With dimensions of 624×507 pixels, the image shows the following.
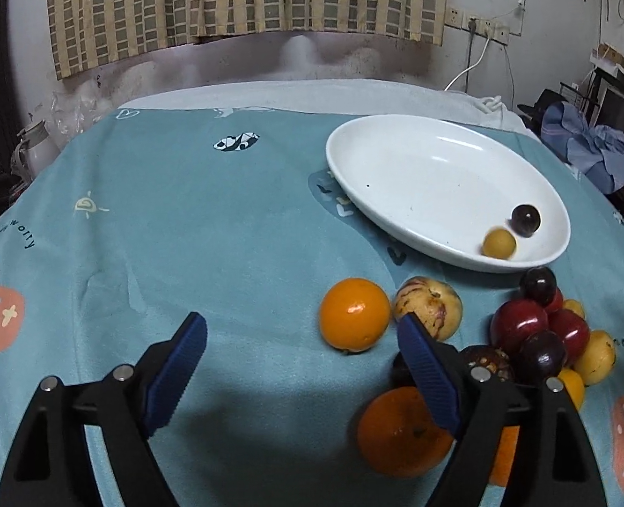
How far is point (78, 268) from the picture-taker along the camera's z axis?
0.155 m

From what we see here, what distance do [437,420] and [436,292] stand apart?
0.087 metres

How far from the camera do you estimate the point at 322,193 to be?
240mm

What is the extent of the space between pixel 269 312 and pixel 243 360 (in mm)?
34

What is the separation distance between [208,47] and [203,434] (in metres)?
1.090

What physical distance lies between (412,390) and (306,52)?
1.054 m

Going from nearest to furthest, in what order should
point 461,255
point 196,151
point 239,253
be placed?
point 461,255, point 239,253, point 196,151

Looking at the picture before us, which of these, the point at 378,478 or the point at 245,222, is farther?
the point at 245,222

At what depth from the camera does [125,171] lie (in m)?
0.272

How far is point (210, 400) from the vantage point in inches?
5.08

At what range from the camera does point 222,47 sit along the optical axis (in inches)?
30.88

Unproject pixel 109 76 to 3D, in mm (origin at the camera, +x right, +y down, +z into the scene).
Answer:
(-792, -684, 754)

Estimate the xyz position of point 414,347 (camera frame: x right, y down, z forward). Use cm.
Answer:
(3.8, 3.5, 9.9)

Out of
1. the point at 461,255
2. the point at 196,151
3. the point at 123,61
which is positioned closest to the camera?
the point at 461,255

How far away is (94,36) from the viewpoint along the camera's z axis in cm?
55.6

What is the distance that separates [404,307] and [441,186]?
0.169 m

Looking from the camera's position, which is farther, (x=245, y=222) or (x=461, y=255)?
(x=245, y=222)

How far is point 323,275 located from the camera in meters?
0.187

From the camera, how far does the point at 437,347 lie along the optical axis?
0.089 m

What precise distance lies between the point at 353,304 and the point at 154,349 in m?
0.093

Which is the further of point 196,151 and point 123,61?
point 123,61

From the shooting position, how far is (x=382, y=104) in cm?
44.9

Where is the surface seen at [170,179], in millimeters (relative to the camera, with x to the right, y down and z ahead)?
(-143, -74, 258)
